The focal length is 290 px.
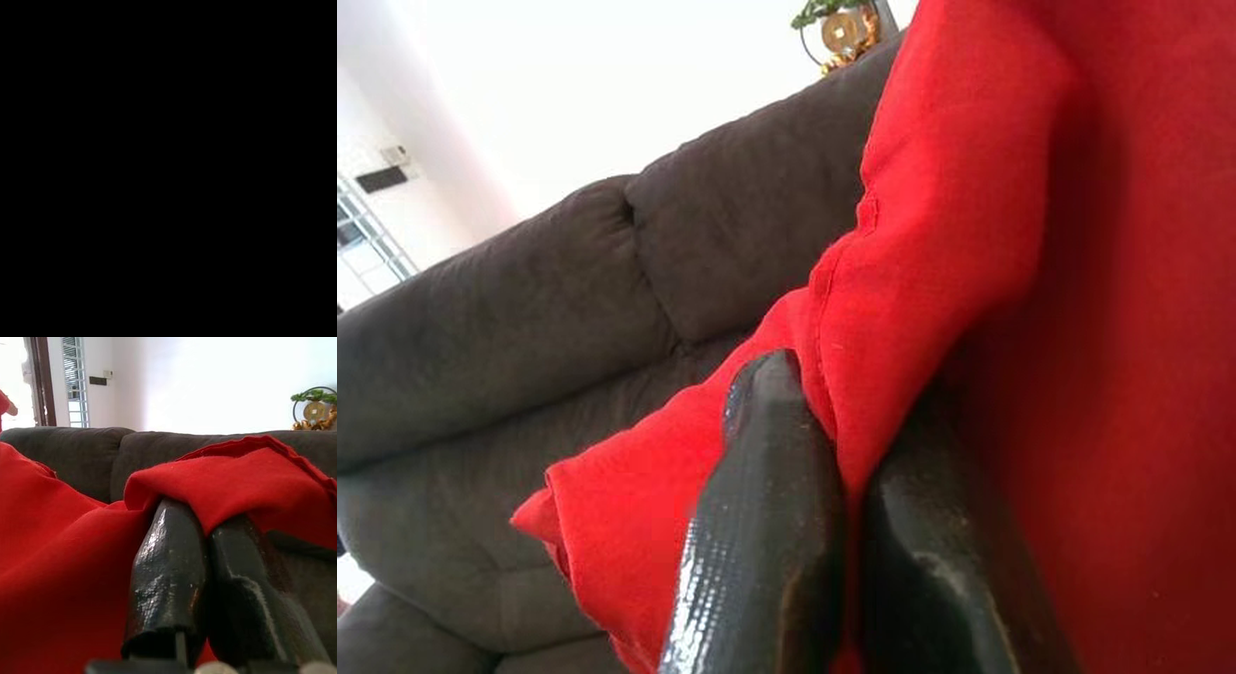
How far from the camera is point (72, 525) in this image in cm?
9.3

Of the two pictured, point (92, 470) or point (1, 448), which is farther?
point (92, 470)

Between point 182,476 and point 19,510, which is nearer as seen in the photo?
point 182,476

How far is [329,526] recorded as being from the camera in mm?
84

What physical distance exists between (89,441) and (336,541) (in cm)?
81.7

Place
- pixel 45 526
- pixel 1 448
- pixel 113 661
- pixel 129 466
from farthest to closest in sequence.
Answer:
1. pixel 129 466
2. pixel 1 448
3. pixel 45 526
4. pixel 113 661

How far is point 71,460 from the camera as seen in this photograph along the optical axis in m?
0.840

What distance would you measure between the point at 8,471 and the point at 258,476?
125mm

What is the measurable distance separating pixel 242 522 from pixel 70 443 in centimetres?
86.5

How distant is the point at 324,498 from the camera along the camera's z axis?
81 mm

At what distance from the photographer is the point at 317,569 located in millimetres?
462

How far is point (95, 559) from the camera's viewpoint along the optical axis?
8.1 centimetres

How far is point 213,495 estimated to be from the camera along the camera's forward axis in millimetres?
66

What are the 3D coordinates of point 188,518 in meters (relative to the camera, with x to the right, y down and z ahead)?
(0.004, 0.003, 0.063)

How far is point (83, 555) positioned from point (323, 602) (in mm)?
467

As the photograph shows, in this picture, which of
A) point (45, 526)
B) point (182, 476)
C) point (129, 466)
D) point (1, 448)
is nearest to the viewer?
point (182, 476)

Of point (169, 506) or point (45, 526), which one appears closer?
point (169, 506)

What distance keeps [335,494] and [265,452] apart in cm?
2.2

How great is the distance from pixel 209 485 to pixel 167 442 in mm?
635

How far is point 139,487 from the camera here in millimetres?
89

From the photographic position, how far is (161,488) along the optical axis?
79 millimetres

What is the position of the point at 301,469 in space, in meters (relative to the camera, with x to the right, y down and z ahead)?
(0.040, -0.011, 0.088)

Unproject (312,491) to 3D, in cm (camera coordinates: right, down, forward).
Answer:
(4.0, -0.4, 8.0)
